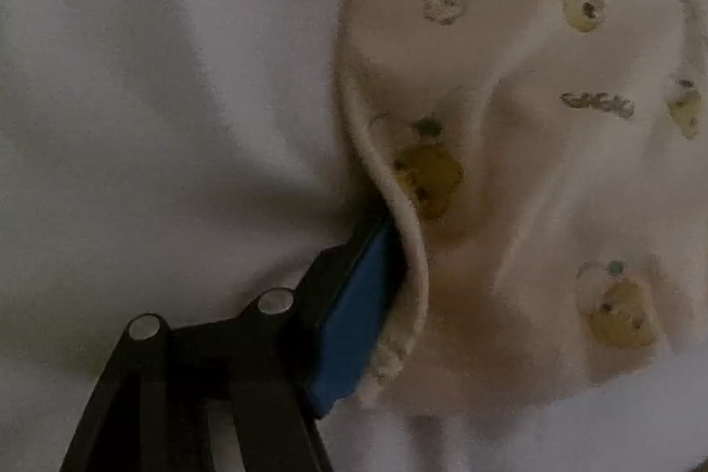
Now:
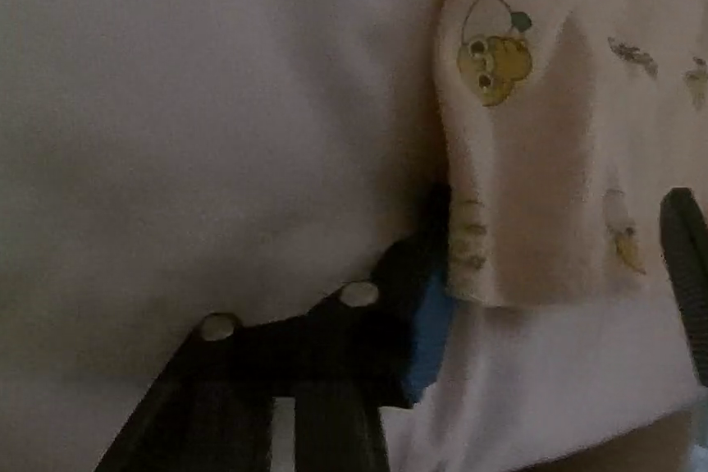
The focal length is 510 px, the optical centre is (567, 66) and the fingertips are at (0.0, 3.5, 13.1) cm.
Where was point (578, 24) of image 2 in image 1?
[515, 96]
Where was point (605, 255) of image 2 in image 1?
[583, 343]
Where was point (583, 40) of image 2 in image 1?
[527, 112]
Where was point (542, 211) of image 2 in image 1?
[503, 313]
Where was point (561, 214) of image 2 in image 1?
[524, 311]
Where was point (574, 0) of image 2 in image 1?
[501, 74]
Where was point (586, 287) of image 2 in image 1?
[564, 384]
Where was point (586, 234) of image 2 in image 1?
[557, 325]
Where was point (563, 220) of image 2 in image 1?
[526, 317]
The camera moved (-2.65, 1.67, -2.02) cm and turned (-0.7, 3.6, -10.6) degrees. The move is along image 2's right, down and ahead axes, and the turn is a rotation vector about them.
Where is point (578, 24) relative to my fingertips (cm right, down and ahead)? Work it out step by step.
Match in image 1: (515, 96)
Lens distortion: small
Without the rotation = (515, 96) rotated by (0.7, -3.6, 10.6) degrees = (478, 77)
Disparity in x = 478 − 578 = -100 px
Pixels from centre = 478 − 567 = -89 px
Depth = (focal length × move right − pixels from centre × move ahead) / disparity = (510 × (-2.65) − (-89) × (-2.02)) / (-100) = (-1351.5 − 179.78) / (-100) = -1531.28 / (-100) = 15.3 cm
Right of the camera = (x − centre x) × depth / focal length = (578 − 567) × 15.3 / 510 = 0.3 cm
Down from the camera = (y − centre y) × depth / focal length = (24 − 66) × 15.3 / 510 = -1.3 cm
Offset = (right, down, depth) − fingertips = (0.3, -1.3, 15.3) − (0.0, 3.5, 13.1) = (0.3, -4.8, 2.2) cm
Between the fingers? no
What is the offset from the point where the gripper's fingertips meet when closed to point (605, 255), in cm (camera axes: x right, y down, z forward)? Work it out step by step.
Match in image 1: (583, 343)
Lens distortion: large, but it has little effect on this depth
Without the rotation = (583, 343) rotated by (0.7, -3.6, 10.6) degrees = (501, 331)
Disparity in x = 501 − 605 = -104 px
Pixels from centre = 501 − 567 = -66 px
Depth = (focal length × move right − pixels from centre × move ahead) / disparity = (510 × (-2.65) − (-66) × (-2.02)) / (-104) = (-1351.5 − 133.32) / (-104) = -1484.82 / (-104) = 14.3 cm
Right of the camera ≈ 1.1 cm
Down from the camera ≈ 5.5 cm
Offset = (right, down, depth) − fingertips = (1.1, 5.5, 14.3) − (0.0, 3.5, 13.1) = (1.1, 2.0, 1.2) cm
Between the fingers? no
